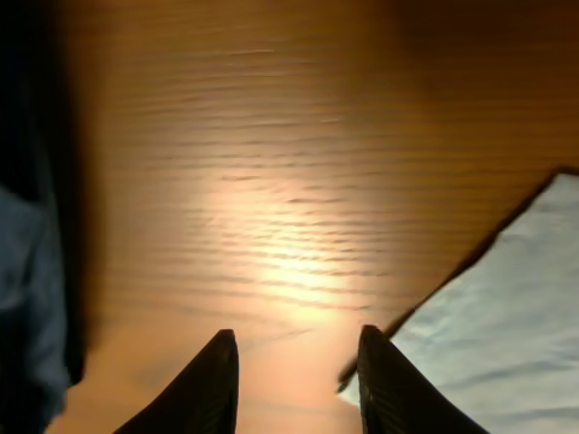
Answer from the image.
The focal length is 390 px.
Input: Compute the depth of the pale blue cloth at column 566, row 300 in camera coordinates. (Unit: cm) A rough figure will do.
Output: 17 cm
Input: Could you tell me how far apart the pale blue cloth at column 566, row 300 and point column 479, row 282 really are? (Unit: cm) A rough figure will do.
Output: 4 cm
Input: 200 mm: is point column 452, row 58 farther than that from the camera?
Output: No
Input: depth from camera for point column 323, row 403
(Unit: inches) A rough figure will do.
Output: 9 in
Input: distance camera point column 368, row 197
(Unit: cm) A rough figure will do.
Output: 16 cm
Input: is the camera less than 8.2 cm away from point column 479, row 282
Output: No
